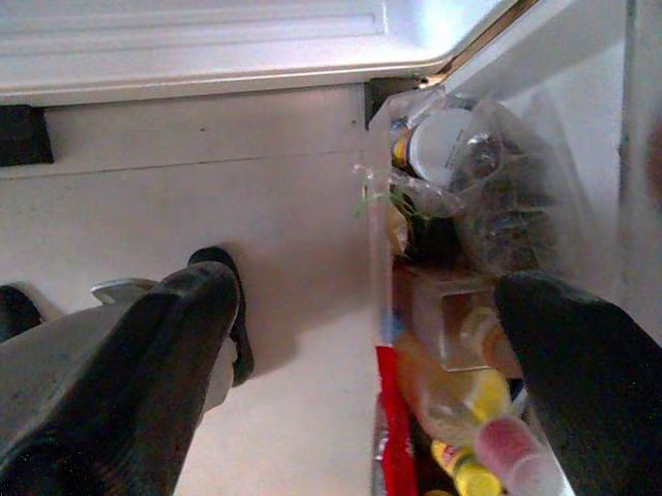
Q: Let me know the depth of point (220,312). Roughly is fine.
A: 0.09 m
Q: What's the 3D distance point (354,96) to point (63,164)? Roughly is fine.
A: 0.39 m
Q: Of point (544,350) and point (354,96), which lies nearer to the camera?
A: point (544,350)
Q: need distance point (207,117) to point (331,36)
Roughly is fine.
A: 0.20 m
Q: Point (544,350) is how far from point (220,312)? Roughly is fine.
A: 0.07 m
